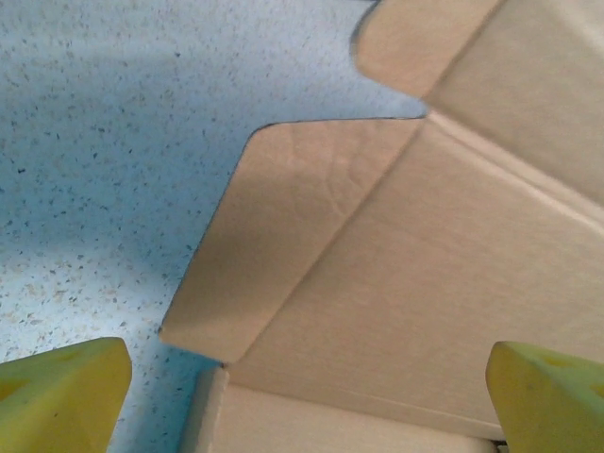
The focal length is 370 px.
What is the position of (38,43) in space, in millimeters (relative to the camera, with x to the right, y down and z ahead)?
(-193, -133, 266)

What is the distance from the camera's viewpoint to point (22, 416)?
6.1 centimetres

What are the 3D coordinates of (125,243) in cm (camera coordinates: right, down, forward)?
(-11.8, 1.1, 24.3)

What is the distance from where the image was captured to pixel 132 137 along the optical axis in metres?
0.274

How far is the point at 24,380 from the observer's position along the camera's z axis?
0.229ft

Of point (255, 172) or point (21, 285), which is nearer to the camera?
point (255, 172)

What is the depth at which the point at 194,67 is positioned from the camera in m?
0.330

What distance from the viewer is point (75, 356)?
0.261 ft

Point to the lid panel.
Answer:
[444, 283]

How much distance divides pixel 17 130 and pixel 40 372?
9.08 inches

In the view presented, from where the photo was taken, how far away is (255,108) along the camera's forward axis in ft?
1.140

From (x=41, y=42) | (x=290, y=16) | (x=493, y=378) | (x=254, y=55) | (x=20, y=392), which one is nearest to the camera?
(x=20, y=392)

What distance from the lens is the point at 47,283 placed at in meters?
0.213

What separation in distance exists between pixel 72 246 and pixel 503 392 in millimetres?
239

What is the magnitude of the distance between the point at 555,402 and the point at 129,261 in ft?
0.773

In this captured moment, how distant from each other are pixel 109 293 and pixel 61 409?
0.572 feet

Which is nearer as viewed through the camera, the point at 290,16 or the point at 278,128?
the point at 278,128

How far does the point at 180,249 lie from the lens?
0.260 m
